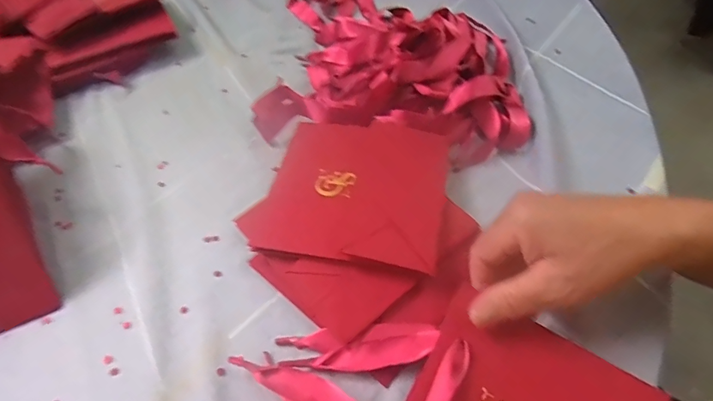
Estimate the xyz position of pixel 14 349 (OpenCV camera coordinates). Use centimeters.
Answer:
(-24.4, 10.6, 31.2)

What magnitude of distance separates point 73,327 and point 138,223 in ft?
0.307

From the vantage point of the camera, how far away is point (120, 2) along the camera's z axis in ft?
1.743

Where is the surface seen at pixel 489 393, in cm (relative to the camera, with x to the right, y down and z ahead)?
(7.8, 11.3, 25.6)

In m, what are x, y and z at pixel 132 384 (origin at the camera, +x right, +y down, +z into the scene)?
(-0.150, 0.123, 0.292)

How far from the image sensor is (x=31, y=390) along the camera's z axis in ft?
0.966

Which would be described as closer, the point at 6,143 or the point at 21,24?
the point at 6,143

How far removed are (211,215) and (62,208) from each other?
0.450 ft

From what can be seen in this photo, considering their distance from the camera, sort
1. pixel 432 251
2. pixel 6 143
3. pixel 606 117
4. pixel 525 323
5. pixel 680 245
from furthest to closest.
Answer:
pixel 606 117, pixel 6 143, pixel 432 251, pixel 525 323, pixel 680 245

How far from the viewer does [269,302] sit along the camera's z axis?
32.2 cm

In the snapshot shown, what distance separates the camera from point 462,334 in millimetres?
272

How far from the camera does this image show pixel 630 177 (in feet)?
1.240

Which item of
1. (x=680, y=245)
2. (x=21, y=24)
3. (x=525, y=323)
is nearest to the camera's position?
(x=680, y=245)

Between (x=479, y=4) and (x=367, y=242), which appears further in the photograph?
(x=479, y=4)

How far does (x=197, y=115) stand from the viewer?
1.513 ft

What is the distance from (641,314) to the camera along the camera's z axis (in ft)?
1.014

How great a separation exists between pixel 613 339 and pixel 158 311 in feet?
1.085

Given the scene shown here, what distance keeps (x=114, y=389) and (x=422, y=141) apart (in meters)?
0.294

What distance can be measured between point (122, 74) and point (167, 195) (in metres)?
0.205

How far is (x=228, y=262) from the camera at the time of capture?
34.5 centimetres

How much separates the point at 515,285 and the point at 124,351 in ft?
0.877

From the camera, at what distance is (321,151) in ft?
1.252

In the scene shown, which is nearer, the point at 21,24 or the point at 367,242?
the point at 367,242
